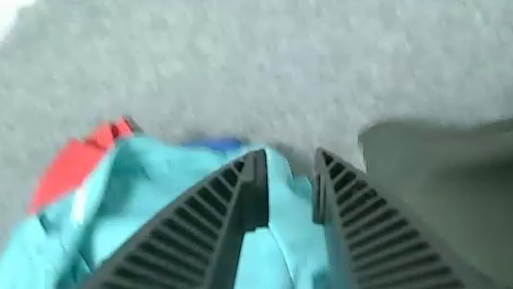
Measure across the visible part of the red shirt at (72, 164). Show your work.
True span ≈ 11.6 cm
Endpoints: (27, 210), (121, 118)
Apparent span = √((121 - 27)² + (210 - 118)²) = 132 px
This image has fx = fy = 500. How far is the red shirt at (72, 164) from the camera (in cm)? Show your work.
Distance from the camera = focal length · true span / apparent span = 500 · 11.6 / 132 = 43.9 cm
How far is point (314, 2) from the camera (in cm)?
48.5
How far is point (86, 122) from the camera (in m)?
0.49
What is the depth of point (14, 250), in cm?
32.4
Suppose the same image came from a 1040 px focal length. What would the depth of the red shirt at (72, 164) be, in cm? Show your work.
Distance from the camera = focal length · true span / apparent span = 1040 · 11.6 / 132 = 91.4 cm
